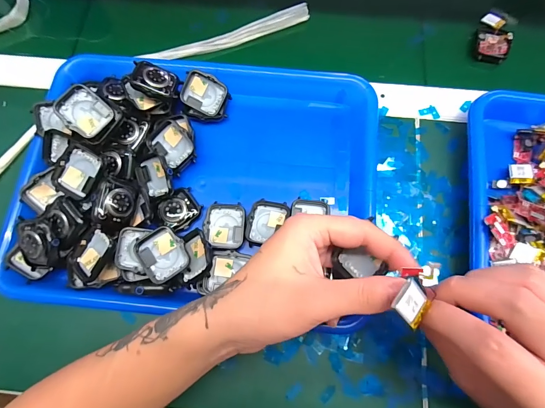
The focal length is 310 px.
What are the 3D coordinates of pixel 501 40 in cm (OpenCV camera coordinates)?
(26.2, -18.8, 36.4)

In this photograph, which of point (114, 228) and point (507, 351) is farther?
point (114, 228)

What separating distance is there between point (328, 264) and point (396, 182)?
136 millimetres

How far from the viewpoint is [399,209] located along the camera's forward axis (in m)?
0.32

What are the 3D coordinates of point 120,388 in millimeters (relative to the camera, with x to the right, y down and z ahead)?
(-101, 124, 207)

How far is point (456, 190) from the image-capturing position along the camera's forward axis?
32.1 centimetres

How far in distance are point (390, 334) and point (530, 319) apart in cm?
14.9

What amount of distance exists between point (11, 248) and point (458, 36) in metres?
0.52

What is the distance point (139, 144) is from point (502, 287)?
0.31m

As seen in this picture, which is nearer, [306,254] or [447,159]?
[306,254]

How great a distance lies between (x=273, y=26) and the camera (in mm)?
370

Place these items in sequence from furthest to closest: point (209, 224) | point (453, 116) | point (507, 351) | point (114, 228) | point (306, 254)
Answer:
point (453, 116)
point (209, 224)
point (114, 228)
point (306, 254)
point (507, 351)

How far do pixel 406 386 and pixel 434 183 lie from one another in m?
0.19

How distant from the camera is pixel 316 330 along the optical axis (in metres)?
0.29

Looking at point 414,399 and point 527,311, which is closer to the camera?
point 527,311

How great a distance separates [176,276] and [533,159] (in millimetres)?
361

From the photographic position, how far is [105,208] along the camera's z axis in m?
0.27

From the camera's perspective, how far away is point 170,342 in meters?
0.19

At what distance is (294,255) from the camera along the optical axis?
19.3 cm

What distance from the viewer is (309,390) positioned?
0.27 m

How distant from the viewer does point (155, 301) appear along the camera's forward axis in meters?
0.26

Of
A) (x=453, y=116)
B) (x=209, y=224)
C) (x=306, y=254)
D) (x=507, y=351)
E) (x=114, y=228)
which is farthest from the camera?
(x=453, y=116)

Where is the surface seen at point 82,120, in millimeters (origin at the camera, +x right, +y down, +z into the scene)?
(-176, -77, 289)
